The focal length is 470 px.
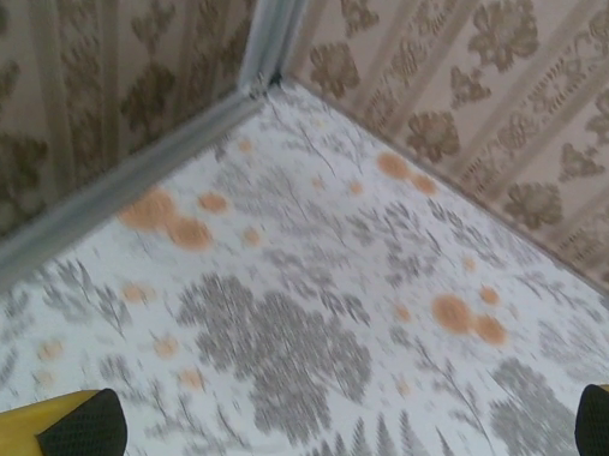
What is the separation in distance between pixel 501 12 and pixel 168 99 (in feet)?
1.076

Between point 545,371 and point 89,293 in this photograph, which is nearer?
point 89,293

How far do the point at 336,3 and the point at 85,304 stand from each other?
38.9cm

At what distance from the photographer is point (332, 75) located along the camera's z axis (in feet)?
1.834

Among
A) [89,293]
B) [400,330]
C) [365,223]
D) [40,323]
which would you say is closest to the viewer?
[40,323]

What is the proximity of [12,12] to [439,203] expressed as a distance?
15.66 inches

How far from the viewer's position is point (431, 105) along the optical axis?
1.689ft

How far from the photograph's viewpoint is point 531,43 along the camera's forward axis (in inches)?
16.82

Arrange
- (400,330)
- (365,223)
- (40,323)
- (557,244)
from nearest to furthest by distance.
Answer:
(40,323), (400,330), (365,223), (557,244)

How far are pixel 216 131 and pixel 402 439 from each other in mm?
324

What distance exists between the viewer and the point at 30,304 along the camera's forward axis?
31.9cm

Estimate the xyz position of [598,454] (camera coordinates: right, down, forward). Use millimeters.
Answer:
(55, 43, 82)

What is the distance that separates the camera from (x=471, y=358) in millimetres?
397

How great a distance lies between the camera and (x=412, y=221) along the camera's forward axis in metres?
0.476

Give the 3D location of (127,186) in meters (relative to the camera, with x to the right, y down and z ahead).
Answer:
(-0.147, -0.034, 0.404)

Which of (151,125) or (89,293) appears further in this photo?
(151,125)

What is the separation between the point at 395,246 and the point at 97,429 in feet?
1.253

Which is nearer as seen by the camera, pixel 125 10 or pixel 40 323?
pixel 40 323

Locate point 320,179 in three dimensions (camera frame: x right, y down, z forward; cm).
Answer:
(1.6, -4.8, 47.1)

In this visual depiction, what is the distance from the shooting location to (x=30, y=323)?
31.2cm

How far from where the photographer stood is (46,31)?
1.004 ft

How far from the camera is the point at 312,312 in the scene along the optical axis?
37.8cm

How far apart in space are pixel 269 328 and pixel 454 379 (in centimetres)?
16.1
